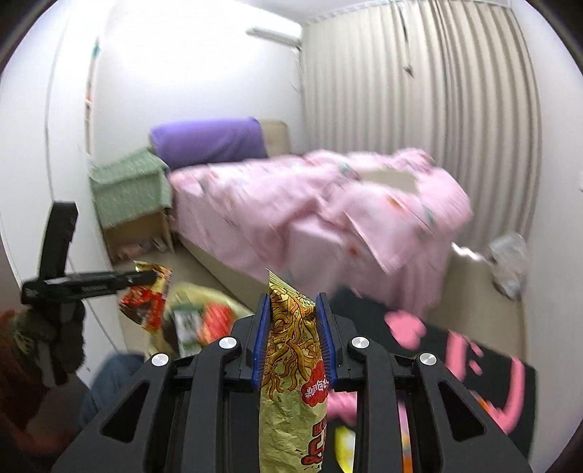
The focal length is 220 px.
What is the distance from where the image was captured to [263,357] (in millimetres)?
83

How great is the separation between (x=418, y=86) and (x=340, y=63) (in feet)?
3.219

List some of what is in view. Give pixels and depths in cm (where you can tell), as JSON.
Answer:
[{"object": "black-and-pink rug", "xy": [491, 374]}, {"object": "bed", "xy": [291, 203], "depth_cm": 66.7}]

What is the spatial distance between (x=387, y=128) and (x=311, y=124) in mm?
1035

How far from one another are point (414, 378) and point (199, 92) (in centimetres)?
246.5

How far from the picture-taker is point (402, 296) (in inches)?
18.58

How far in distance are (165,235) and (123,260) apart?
47.5 centimetres

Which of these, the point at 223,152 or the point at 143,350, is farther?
the point at 223,152

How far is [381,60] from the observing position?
1.612 m

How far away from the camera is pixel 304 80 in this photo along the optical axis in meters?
2.369

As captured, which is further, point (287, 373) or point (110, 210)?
point (110, 210)

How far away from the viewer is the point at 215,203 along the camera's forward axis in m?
0.880

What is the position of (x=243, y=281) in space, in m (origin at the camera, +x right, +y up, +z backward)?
(-0.228, -0.174, -1.029)

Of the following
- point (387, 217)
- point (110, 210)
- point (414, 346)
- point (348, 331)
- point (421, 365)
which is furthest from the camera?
point (110, 210)

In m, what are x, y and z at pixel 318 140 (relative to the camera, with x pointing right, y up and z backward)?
(0.324, 1.295, -2.582)

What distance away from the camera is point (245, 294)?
106.3 centimetres

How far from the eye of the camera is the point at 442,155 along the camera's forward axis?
5.224 ft

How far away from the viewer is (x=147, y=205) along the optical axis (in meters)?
1.441
